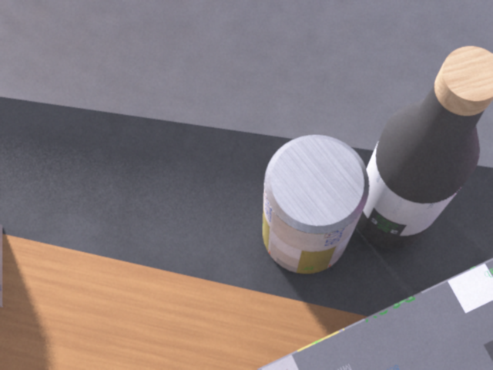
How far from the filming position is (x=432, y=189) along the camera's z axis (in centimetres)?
43.6

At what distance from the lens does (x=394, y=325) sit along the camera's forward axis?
0.33 m

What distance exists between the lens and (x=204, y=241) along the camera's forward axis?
57.1cm

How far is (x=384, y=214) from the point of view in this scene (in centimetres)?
50.2

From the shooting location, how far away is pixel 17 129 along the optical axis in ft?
1.98

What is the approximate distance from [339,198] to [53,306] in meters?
0.24

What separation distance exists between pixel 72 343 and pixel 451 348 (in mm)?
314

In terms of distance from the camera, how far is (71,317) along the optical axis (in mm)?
553

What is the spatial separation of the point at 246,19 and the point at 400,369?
61.3 cm

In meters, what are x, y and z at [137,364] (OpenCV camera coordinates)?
(-0.080, 0.132, 0.541)

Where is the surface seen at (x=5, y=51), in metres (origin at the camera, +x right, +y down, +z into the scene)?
(-0.346, -0.191, 1.049)

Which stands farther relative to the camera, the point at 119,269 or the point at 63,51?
the point at 63,51

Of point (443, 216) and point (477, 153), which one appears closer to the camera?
point (477, 153)

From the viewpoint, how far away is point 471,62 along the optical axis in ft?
1.19

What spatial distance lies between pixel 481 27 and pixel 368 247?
36.3 cm

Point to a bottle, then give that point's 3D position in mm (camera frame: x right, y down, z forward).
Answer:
[427, 152], at (102, -18, 413)

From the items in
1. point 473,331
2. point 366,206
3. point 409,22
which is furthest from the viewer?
point 409,22

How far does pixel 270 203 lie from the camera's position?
0.46m
